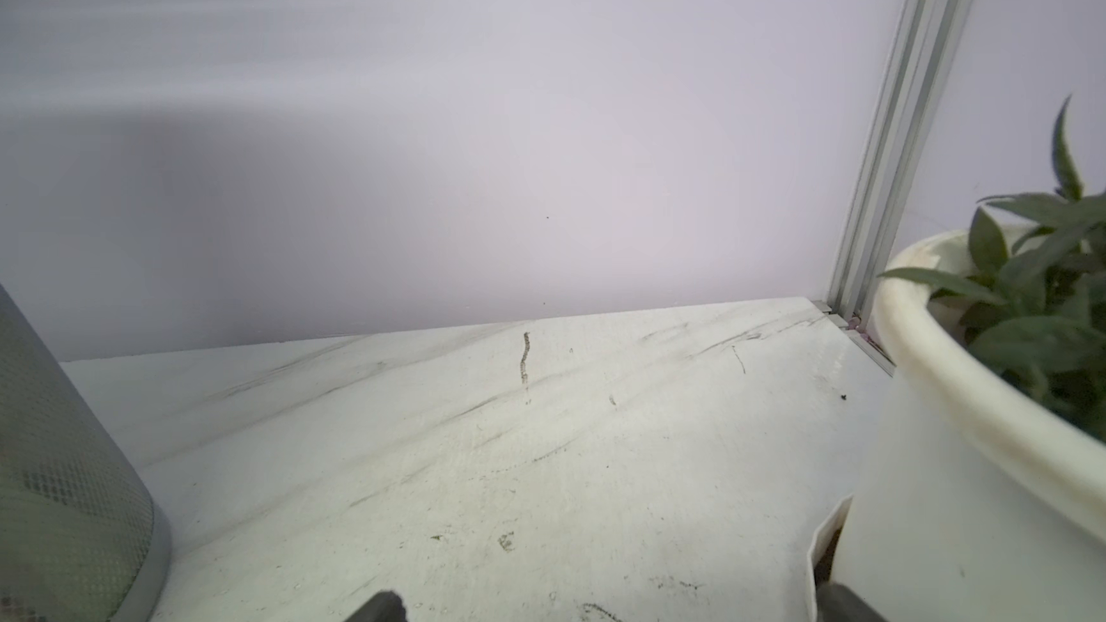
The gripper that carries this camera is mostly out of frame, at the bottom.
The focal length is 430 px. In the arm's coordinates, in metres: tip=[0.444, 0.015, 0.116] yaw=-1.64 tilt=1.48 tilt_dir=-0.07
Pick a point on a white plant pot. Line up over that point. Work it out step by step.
White plant pot: pixel (1040, 560)
Spot straight below the gripper: below the picture
Gap right in the picture ≈ 0.087 m
Gap up in the picture ≈ -0.002 m
Picture right, in the arm's axes = (cos(yaw), sin(yaw)) = (cos(-1.64), sin(-1.64)) = (-0.069, -0.998)
Picture up, in the arm's axes = (-sin(yaw), cos(yaw)) = (0.998, -0.069)
Move = gap right × picture right + gap up × picture up = 0.087 × (-0.069, -0.998) + (-0.002) × (0.998, -0.069) = (-0.008, -0.087) m
New position = tip + move = (0.444, 0.015) + (-0.008, -0.087) = (0.436, -0.072) m
Distance to move = √((-0.008)² + (-0.087)²) = 0.087 m
Already lined up (within 0.02 m)? 0.087 ≥ 0.02, so no
